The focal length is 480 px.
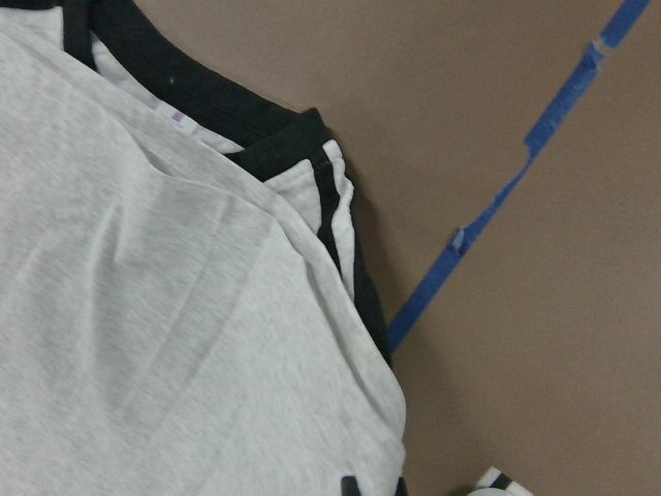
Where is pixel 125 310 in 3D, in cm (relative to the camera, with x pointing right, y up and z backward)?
(-11.9, -3.7, -27.7)

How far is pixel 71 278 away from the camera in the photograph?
0.281m

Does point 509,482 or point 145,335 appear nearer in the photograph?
point 509,482

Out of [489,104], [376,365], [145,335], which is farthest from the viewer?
[145,335]

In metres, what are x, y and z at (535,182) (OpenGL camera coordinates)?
(0.104, 0.033, -0.243)

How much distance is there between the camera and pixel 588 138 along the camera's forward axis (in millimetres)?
238

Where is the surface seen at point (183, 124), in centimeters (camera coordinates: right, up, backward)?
(-8.4, 6.9, -27.0)

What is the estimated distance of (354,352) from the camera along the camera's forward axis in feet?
0.750

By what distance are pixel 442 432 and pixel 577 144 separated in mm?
164

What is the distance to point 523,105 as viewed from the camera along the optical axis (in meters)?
0.242

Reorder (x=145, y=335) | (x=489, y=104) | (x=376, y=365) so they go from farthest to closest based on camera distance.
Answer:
(x=145, y=335) > (x=489, y=104) > (x=376, y=365)

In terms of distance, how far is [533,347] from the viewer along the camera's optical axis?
0.807 feet

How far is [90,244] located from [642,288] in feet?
0.980

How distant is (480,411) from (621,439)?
70 millimetres

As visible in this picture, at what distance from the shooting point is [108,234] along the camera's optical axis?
27.6 centimetres

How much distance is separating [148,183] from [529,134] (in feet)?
0.678

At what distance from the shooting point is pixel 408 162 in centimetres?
25.2

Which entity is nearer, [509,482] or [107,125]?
[509,482]

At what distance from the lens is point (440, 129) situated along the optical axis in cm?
24.9

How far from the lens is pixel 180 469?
26.8 centimetres

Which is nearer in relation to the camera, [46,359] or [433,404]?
[433,404]

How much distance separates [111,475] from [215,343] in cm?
10.1

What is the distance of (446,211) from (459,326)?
6.1cm
